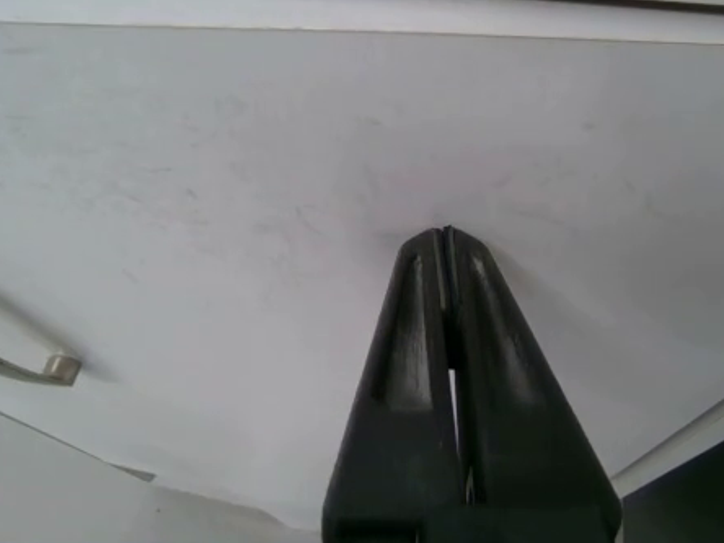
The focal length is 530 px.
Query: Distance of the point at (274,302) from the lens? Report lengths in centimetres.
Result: 18.0
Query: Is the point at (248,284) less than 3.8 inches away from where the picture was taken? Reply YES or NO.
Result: NO
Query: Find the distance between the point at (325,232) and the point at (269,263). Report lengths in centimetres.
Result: 2.7
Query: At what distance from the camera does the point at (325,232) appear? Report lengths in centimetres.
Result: 14.3
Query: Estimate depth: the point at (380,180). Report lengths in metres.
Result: 0.124
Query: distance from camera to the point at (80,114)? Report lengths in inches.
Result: 5.0
